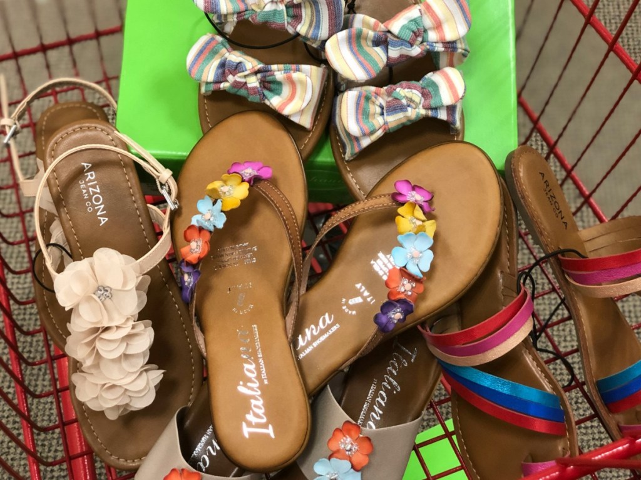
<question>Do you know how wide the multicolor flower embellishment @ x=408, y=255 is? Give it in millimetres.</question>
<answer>29 millimetres</answer>
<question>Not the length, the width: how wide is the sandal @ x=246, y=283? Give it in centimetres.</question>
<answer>8.1 centimetres</answer>
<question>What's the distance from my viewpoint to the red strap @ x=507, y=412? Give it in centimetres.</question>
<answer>67.7 centimetres</answer>
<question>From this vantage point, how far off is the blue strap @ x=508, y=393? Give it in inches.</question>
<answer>26.5 inches</answer>
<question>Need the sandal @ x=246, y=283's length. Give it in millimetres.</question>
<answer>254 millimetres</answer>
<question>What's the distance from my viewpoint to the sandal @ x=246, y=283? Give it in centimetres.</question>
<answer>70.3 centimetres</answer>
